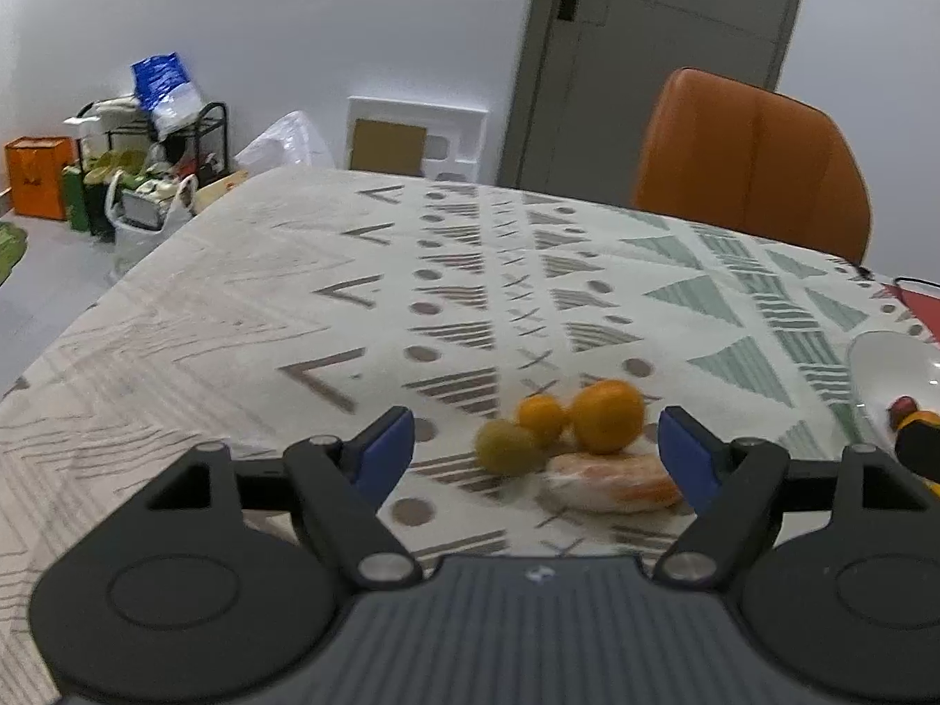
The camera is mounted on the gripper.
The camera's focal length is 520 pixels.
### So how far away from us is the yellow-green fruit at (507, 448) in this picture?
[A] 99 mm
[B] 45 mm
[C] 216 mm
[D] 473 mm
[C]

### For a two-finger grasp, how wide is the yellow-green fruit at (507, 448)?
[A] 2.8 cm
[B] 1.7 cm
[A]

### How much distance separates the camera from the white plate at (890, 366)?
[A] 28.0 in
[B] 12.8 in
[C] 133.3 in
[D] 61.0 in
[B]

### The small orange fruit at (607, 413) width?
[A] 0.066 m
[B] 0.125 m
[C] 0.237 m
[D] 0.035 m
[D]

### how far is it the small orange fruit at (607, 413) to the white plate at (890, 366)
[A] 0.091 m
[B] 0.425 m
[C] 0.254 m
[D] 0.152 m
[C]

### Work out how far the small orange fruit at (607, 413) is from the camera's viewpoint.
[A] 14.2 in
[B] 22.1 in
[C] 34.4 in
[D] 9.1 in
[D]

